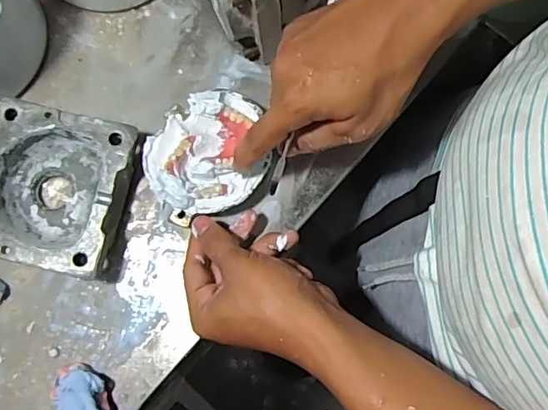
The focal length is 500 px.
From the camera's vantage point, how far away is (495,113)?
30.0 cm

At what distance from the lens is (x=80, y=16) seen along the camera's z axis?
458 mm

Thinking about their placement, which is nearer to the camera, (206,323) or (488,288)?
(488,288)

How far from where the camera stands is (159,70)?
0.455 meters

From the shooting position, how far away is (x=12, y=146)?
0.399m

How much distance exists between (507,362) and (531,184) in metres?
0.100

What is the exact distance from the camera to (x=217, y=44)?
45.6 cm

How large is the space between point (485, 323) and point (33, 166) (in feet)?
1.198

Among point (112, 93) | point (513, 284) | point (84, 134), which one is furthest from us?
point (112, 93)

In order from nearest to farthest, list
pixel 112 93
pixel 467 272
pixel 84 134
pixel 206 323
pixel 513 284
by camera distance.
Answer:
pixel 513 284 → pixel 467 272 → pixel 206 323 → pixel 84 134 → pixel 112 93

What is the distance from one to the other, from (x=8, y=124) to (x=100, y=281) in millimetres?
148

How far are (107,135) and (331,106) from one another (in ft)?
0.632

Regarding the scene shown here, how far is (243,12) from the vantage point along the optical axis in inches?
14.87

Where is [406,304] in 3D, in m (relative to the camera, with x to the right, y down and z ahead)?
(0.110, 0.083, 0.423)

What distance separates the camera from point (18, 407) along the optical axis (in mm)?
401

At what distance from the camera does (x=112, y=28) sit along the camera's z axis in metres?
0.457

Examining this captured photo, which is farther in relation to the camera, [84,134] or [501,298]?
[84,134]

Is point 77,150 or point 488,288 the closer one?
point 488,288

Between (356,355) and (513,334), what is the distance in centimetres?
9.1

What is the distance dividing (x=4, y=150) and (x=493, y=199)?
359mm

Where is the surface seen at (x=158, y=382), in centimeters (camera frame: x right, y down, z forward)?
(-9.4, 14.5, 40.8)

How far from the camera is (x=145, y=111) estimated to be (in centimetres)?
45.1

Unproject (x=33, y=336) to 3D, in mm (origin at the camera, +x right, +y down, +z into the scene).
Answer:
(-199, 109, 412)
